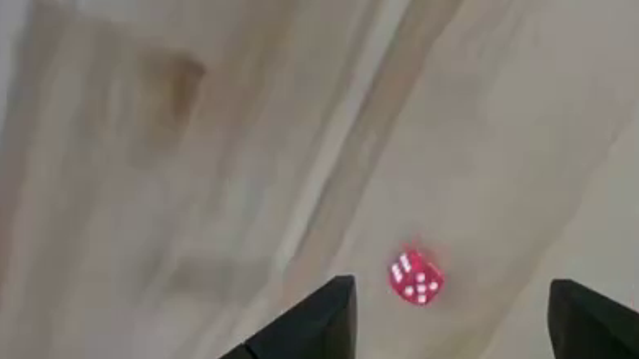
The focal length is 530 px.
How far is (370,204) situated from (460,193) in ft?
0.10

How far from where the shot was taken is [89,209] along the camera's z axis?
0.17 meters

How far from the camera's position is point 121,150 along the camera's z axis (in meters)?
0.16

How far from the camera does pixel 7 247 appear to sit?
6.68 inches

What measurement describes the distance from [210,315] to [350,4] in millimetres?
111

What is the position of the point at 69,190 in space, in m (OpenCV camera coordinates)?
(-0.071, 0.004, 0.166)

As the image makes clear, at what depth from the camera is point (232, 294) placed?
0.18 meters

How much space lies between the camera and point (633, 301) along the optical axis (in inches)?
8.13

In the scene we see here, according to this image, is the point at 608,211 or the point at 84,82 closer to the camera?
the point at 84,82

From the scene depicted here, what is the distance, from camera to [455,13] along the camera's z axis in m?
0.16

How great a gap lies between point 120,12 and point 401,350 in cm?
14.7

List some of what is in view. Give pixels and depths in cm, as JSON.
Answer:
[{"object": "red die", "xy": [415, 276], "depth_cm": 18.5}]

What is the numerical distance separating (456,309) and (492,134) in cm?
7.0

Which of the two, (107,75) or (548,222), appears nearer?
(107,75)

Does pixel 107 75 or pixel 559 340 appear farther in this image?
pixel 107 75

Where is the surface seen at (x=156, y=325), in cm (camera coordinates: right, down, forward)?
(-5.4, 4.9, 18.5)

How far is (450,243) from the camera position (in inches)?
7.33

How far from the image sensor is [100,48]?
153mm
